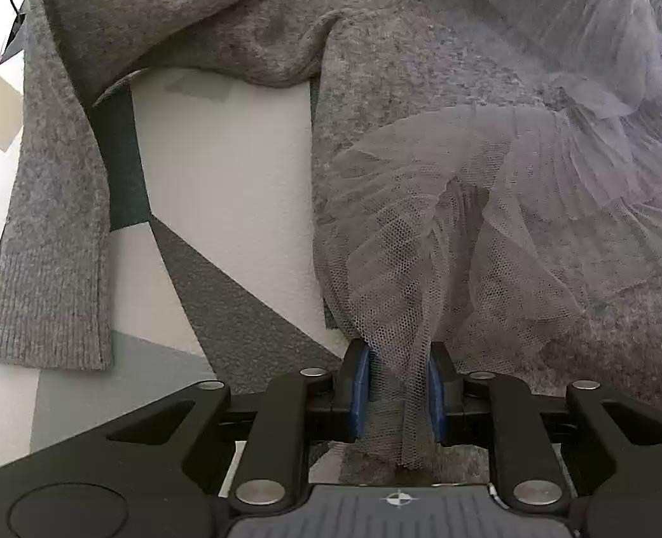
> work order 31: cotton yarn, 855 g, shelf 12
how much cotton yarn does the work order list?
it lists 855 g of cotton yarn.
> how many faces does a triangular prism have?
a triangular prism has five faces.
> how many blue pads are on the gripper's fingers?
there are two blue pads.
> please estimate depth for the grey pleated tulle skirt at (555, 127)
The range from the camera to the grey pleated tulle skirt at (555, 127) is 176 mm.
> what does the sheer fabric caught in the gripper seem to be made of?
it looks like a fine mesh or tulle.
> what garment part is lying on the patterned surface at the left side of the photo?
sleeve
